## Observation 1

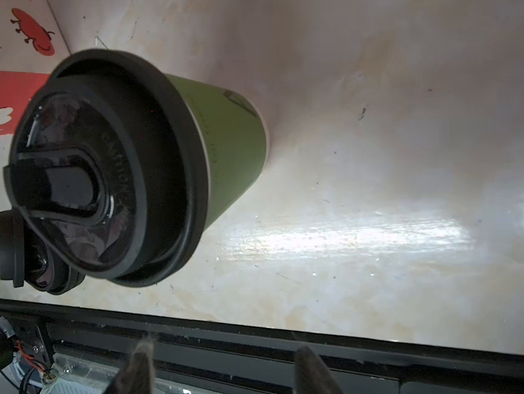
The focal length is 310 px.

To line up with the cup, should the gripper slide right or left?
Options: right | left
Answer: left
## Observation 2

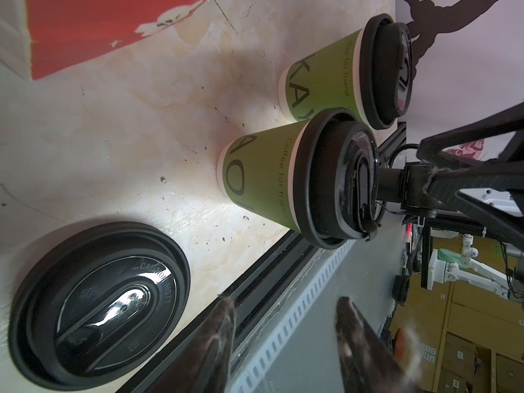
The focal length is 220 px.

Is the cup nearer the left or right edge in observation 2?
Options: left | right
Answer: right
